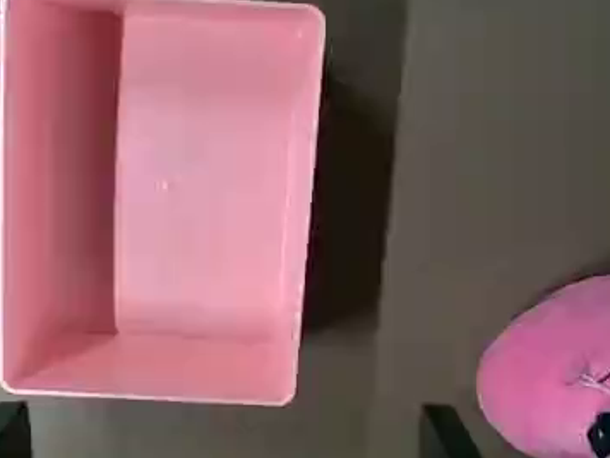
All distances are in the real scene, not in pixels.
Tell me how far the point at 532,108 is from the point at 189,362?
38.7cm

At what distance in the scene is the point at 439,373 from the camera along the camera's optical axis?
67.2 centimetres

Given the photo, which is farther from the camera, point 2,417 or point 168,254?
point 168,254

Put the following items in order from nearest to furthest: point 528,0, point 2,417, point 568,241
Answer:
point 2,417
point 528,0
point 568,241

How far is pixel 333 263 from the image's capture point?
0.636 m

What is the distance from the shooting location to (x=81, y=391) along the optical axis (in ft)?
1.760

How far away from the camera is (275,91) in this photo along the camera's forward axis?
1.943ft

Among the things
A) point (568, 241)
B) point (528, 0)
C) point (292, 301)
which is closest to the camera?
point (292, 301)

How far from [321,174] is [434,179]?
0.106 meters

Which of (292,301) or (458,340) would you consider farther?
(458,340)

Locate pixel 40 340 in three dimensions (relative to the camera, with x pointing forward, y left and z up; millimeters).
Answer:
(586, 236, -99)

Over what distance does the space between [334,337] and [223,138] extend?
22.0 centimetres

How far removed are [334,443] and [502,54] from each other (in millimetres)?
408

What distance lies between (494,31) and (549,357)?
0.288 meters

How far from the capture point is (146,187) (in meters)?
0.605

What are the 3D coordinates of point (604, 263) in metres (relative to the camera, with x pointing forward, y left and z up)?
(0.660, -0.288, -0.032)

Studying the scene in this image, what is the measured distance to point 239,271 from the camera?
2.069 feet

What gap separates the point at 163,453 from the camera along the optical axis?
667 millimetres

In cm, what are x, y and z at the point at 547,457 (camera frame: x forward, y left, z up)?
(59.7, -20.7, -19.5)

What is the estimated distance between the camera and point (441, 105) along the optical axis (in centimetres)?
61.0

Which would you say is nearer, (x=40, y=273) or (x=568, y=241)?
(x=40, y=273)

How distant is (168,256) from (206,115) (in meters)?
0.137

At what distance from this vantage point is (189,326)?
2.101 feet
